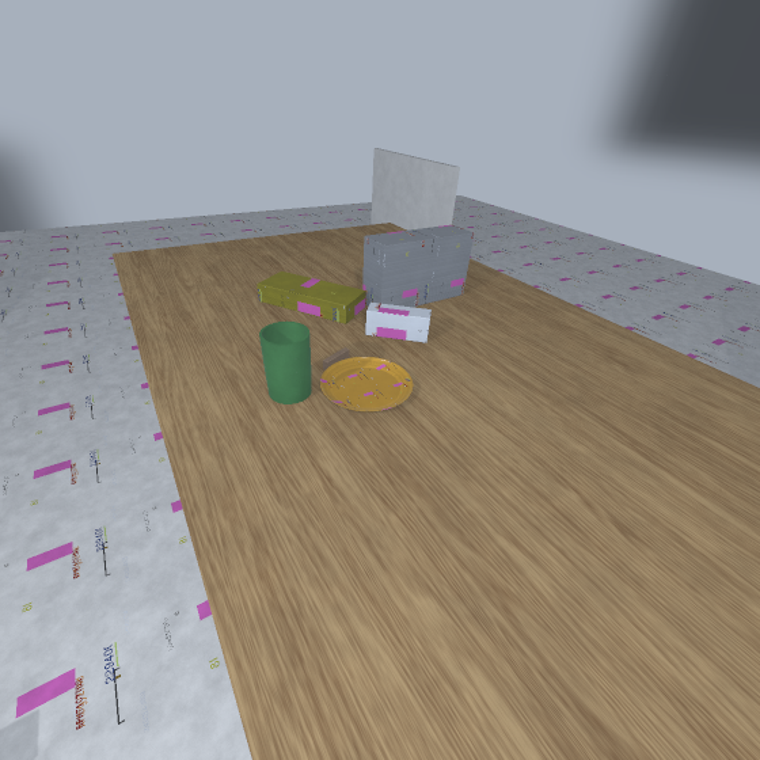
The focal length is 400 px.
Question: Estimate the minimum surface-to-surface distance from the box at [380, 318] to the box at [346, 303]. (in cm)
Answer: 4 cm

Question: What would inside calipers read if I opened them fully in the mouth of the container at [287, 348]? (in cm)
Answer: 6 cm

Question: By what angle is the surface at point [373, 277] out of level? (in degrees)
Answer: 90 deg

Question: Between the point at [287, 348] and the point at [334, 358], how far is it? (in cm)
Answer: 14 cm

